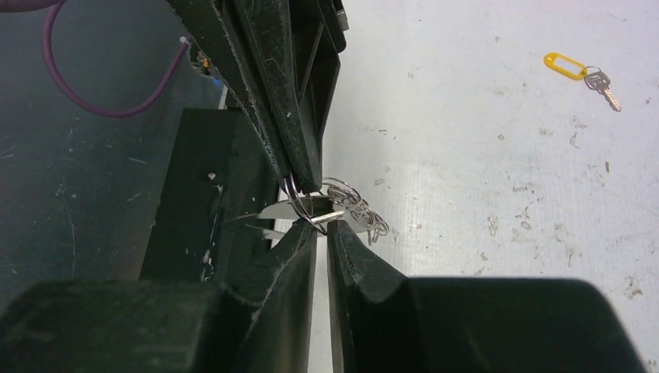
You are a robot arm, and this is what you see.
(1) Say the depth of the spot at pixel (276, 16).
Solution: 12.0 cm
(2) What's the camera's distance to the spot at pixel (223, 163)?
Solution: 39.3 cm
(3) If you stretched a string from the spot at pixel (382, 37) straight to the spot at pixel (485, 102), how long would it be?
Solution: 15.2 cm
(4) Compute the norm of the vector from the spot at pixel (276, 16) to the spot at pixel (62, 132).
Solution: 44.7 cm
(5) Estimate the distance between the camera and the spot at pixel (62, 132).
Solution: 42.9 cm
